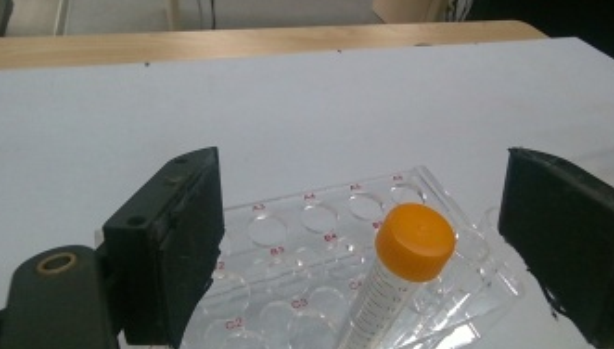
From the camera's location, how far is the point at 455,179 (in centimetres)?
31.8

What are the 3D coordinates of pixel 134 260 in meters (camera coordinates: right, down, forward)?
(-0.029, 0.014, 0.069)

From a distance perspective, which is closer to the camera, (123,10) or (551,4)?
(551,4)

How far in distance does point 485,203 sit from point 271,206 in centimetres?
19.4

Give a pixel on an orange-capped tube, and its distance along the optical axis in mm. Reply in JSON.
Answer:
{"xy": [401, 270], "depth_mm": 112}

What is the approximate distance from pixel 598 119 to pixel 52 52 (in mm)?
566

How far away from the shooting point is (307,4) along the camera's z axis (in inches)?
86.70

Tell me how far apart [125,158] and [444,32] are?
0.47m

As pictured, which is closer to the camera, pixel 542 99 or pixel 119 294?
pixel 119 294

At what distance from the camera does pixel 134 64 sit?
373 millimetres

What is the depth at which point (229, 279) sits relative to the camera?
0.500ft

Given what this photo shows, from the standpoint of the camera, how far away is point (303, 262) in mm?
162

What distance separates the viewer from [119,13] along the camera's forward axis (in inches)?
74.42

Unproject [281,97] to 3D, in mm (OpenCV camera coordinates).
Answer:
(-23, -70, 366)

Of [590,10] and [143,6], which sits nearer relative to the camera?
[590,10]

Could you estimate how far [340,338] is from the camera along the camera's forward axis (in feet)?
0.47

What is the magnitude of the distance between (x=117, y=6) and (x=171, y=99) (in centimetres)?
193.3

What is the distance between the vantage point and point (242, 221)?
0.17 metres
